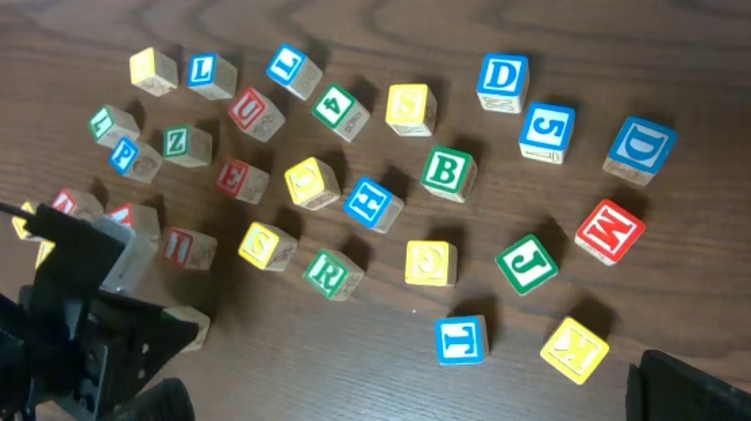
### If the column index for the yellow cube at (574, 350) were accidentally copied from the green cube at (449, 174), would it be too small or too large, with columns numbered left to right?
Too small.

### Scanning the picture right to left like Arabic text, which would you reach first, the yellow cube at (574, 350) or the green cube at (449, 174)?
The yellow cube.

